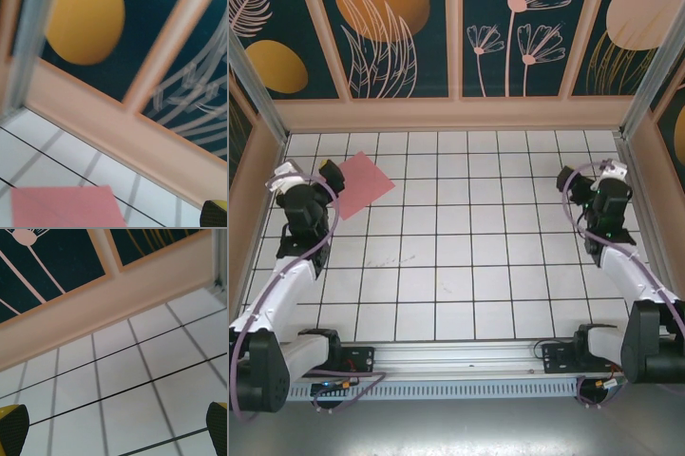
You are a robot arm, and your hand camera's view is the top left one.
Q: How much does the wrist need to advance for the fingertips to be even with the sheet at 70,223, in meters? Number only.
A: 0.188
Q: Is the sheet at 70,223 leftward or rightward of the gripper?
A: left
